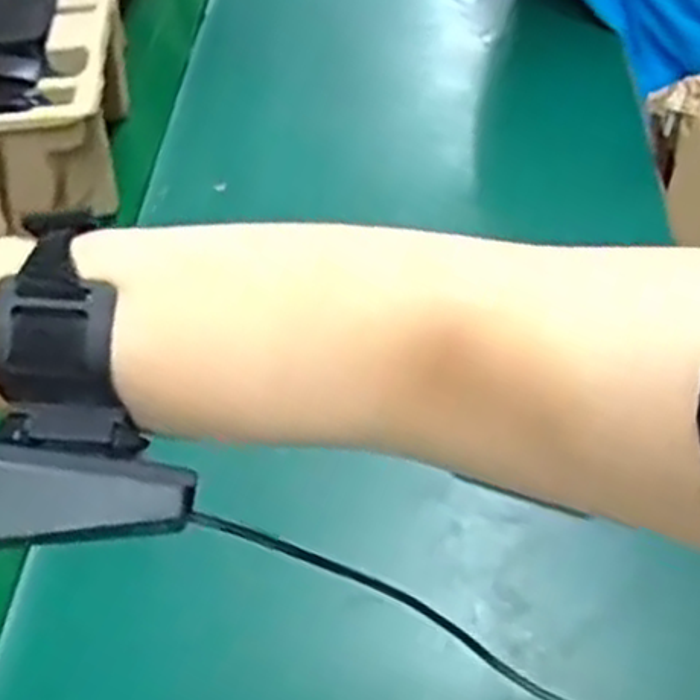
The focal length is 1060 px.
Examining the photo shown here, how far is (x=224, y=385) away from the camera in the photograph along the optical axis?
326mm

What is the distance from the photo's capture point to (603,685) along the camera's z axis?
1.423 ft

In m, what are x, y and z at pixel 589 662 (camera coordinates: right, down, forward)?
(0.102, 0.133, 0.442)

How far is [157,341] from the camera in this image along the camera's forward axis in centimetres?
32.1

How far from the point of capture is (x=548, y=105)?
2.607ft

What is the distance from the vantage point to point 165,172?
0.739m

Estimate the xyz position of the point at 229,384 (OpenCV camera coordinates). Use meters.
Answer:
(-0.036, 0.010, 0.326)

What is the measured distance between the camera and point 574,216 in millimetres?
786

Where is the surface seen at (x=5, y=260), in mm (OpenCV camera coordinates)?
(-104, -27, 337)

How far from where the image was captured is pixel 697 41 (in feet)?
2.802

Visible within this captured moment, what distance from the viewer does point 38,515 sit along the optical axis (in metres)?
0.335

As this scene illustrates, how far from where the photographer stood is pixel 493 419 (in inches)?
12.14
